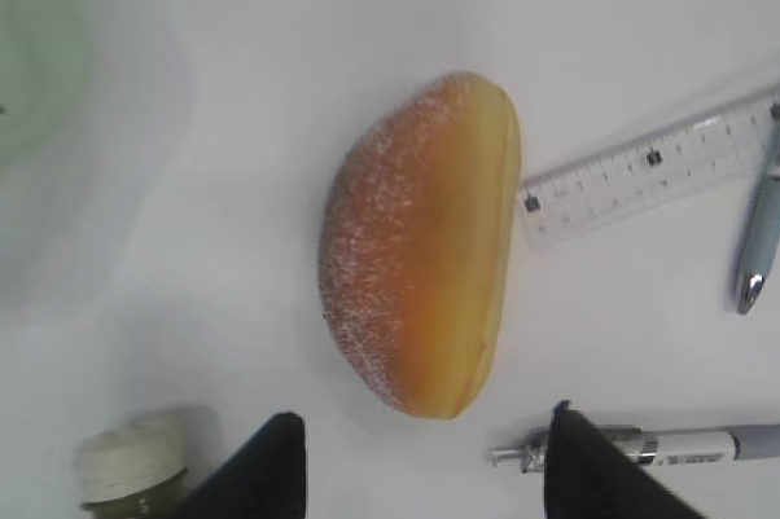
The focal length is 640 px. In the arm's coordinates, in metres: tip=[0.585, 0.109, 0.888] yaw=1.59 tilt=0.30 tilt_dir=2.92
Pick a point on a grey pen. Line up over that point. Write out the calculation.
Grey pen: at (775, 188)
Going straight down, the gripper lands at: (406, 377)
Error right in the picture ≈ 0.144 m
Error up in the picture ≈ 0.062 m
Picture right, in the arm's axes = (cos(yaw), sin(yaw)) = (cos(1.59), sin(1.59)) = (-0.019, 1.000)
Picture up, in the arm's axes = (-sin(yaw), cos(yaw)) = (-1.000, -0.019)
Move = error right × picture right + error up × picture up = 0.144 × (-0.019, 1.000) + 0.062 × (-1.000, -0.019) = (-0.065, 0.143) m
Target = tip + move = (0.585, 0.109) + (-0.065, 0.143) = (0.520, 0.252) m
Length of the move = √((-0.065)² + 0.143²) = 0.157 m
Already lined up (within 0.02 m)? 0.157 ≥ 0.02, so no
